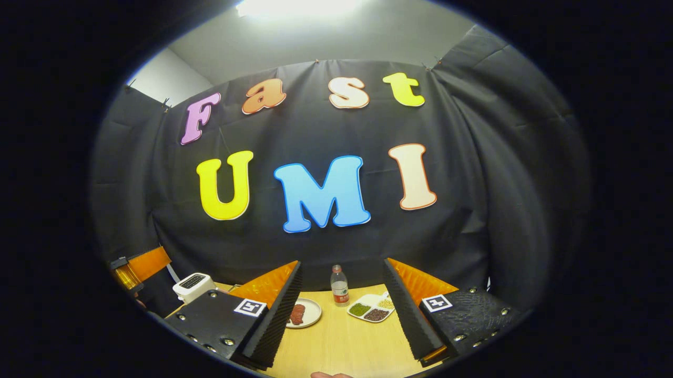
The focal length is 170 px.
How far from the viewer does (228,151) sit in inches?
24.82

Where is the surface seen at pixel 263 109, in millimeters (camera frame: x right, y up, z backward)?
(-341, 437, -634)

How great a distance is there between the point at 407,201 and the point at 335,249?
36.6 cm

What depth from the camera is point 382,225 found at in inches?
25.62

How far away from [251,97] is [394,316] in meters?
1.233

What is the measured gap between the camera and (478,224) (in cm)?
57.7

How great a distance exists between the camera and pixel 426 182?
2.095 ft

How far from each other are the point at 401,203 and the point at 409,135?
0.338 metres

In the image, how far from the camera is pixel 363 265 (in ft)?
2.153

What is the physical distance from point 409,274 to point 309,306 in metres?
0.639

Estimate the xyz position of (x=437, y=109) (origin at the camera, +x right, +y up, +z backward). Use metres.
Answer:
(0.506, 0.478, -0.639)

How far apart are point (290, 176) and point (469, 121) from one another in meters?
0.903

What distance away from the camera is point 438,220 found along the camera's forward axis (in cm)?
62.9

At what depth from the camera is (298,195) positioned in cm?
64.3

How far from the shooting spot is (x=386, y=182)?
2.133ft

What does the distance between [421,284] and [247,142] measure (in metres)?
0.781

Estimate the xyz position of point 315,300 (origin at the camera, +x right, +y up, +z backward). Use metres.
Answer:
(-0.092, -0.524, -0.583)

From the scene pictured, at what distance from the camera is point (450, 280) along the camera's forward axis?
2.009 feet
